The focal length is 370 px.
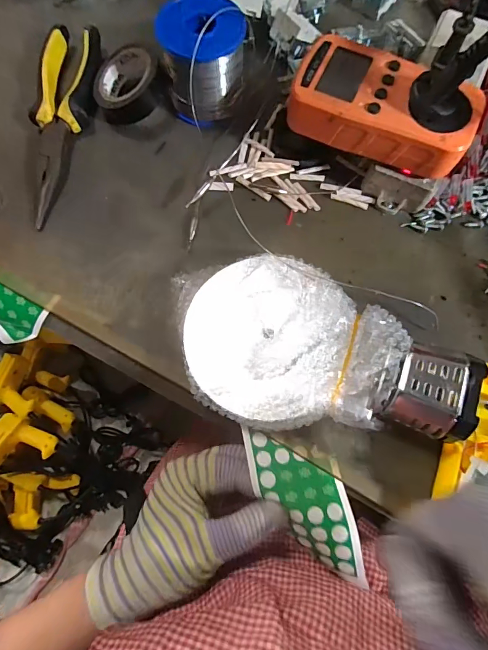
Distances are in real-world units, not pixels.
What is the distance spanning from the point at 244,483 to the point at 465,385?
0.492ft

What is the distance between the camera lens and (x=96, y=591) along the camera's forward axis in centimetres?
23.5

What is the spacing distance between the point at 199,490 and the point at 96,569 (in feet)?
0.294

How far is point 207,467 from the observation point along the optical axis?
9.70 inches

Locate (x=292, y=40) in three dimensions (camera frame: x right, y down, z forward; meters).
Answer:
(0.042, -0.245, 0.320)

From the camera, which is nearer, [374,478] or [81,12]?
[374,478]

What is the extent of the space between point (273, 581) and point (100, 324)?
21.2 cm

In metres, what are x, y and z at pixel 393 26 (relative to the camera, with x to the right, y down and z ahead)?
(0.129, -0.257, 0.322)

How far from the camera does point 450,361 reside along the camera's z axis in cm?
22.6

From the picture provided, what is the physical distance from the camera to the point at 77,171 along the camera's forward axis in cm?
30.6

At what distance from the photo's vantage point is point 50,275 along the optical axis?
0.283 meters

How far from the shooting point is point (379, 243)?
0.303m

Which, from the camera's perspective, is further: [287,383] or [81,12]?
[81,12]

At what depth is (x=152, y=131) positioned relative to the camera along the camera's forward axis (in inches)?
12.51

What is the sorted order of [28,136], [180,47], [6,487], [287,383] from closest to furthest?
[287,383] < [180,47] < [28,136] < [6,487]

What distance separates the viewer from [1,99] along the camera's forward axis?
1.055 feet

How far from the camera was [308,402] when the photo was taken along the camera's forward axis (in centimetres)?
24.0

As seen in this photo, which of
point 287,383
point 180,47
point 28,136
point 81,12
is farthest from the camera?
point 81,12

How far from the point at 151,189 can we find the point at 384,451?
0.893 feet

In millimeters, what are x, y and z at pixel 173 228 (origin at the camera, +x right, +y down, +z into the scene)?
(-58, -79, 299)

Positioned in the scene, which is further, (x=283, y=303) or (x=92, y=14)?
(x=92, y=14)

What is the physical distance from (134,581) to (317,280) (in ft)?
0.768

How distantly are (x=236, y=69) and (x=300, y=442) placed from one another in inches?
11.71
